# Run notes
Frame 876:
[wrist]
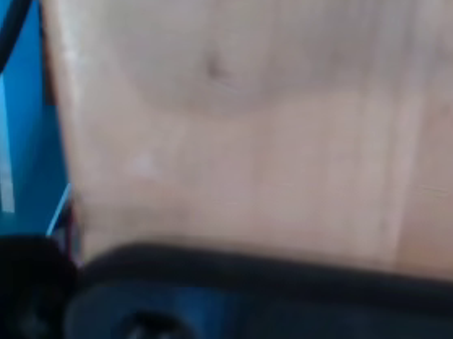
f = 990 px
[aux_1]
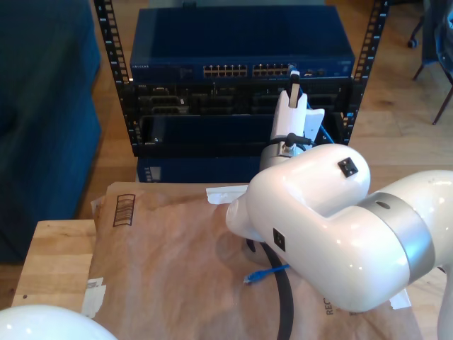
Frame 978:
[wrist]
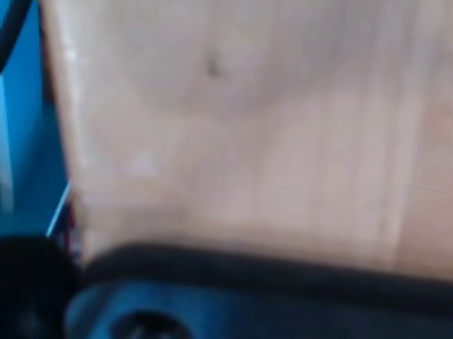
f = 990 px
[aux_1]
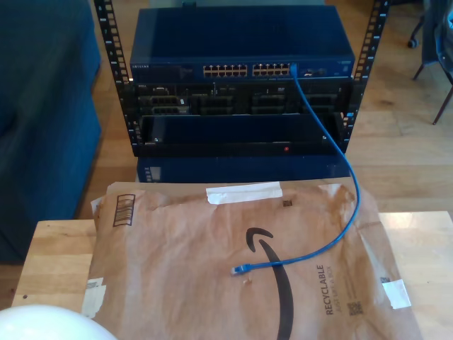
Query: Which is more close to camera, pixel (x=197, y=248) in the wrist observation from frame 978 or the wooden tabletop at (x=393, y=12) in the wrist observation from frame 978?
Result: The wooden tabletop at (x=393, y=12) in the wrist observation from frame 978
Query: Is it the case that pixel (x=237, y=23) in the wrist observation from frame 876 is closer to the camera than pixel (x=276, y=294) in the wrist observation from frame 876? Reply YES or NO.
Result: YES
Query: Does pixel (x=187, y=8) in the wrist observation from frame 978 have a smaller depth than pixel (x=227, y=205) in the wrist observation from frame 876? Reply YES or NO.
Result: YES
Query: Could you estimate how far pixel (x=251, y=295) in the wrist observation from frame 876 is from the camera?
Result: 136 millimeters
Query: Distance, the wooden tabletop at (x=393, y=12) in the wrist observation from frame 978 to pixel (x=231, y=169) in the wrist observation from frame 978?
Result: 32 millimeters
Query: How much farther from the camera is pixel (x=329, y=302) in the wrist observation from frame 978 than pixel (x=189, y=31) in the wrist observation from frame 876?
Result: 21 millimeters
